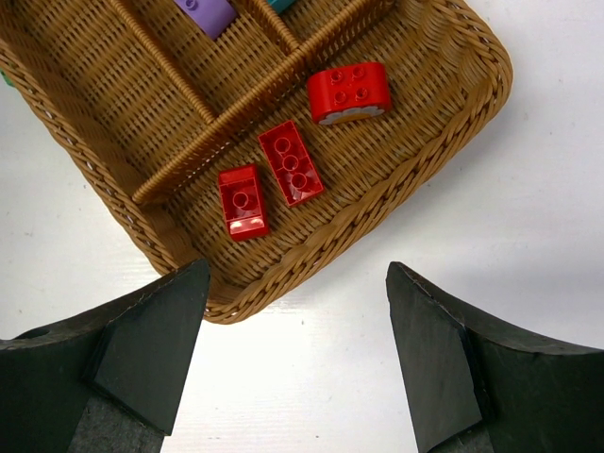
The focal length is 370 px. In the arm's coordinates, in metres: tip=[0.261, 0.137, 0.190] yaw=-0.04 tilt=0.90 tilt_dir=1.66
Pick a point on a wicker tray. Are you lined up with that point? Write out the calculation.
Wicker tray: at (156, 108)
Where the gripper would land, going straight down: (330, 252)
Gap right in the image ≈ -0.163 m
Gap up in the image ≈ 0.127 m
Image right, in the arm's axes = (cos(yaw), sin(yaw)) = (cos(-0.04), sin(-0.04)) = (0.999, -0.040)
Image up, in the arm's axes = (-sin(yaw), cos(yaw)) = (0.040, 0.999)
Move = gap right × image right + gap up × image up = -0.163 × (0.999, -0.040) + 0.127 × (0.040, 0.999) = (-0.158, 0.133) m
Target = tip + move = (0.261, 0.137) + (-0.158, 0.133) = (0.103, 0.270) m
Length of the move = √((-0.158)² + 0.133²) = 0.207 m
Lined up (within 0.02 m)? 0.207 ≥ 0.02, so no
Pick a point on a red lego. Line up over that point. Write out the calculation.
Red lego: at (349, 93)
Where the gripper would land, going straight down: (330, 252)
Gap right in the image ≈ 0.013 m
Gap up in the image ≈ 0.118 m
Image right, in the arm's axes = (cos(yaw), sin(yaw)) = (cos(-0.04), sin(-0.04)) = (0.999, -0.040)
Image up, in the arm's axes = (-sin(yaw), cos(yaw)) = (0.040, 0.999)
Move = gap right × image right + gap up × image up = 0.013 × (0.999, -0.040) + 0.118 × (0.040, 0.999) = (0.018, 0.117) m
Target = tip + move = (0.261, 0.137) + (0.018, 0.117) = (0.279, 0.254) m
Length of the move = √(0.018² + 0.117²) = 0.118 m
Already lined up (within 0.02 m)? 0.118 ≥ 0.02, so no
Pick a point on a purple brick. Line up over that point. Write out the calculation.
Purple brick: at (210, 21)
Where the gripper would land, going straight down: (330, 252)
Gap right in the image ≈ -0.103 m
Gap up in the image ≈ 0.190 m
Image right, in the arm's axes = (cos(yaw), sin(yaw)) = (cos(-0.04), sin(-0.04)) = (0.999, -0.040)
Image up, in the arm's axes = (-sin(yaw), cos(yaw)) = (0.040, 0.999)
Move = gap right × image right + gap up × image up = -0.103 × (0.999, -0.040) + 0.190 × (0.040, 0.999) = (-0.095, 0.194) m
Target = tip + move = (0.261, 0.137) + (-0.095, 0.194) = (0.166, 0.331) m
Length of the move = √((-0.095)² + 0.194²) = 0.216 m
Already lined up (within 0.02 m)? 0.216 ≥ 0.02, so no
